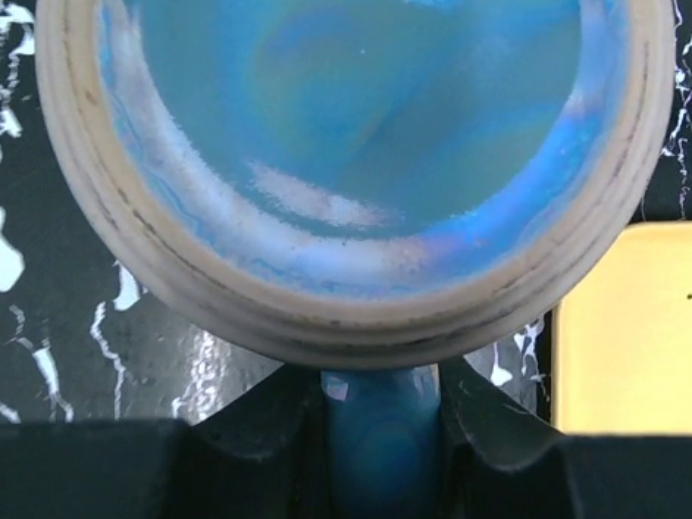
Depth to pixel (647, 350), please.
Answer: 8.2 in
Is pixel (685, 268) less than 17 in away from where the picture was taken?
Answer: Yep
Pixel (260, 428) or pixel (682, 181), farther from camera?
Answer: Pixel (682, 181)
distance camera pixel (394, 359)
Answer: 3.0 in
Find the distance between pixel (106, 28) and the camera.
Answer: 2.7 in
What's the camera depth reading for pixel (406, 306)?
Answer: 2.8 in
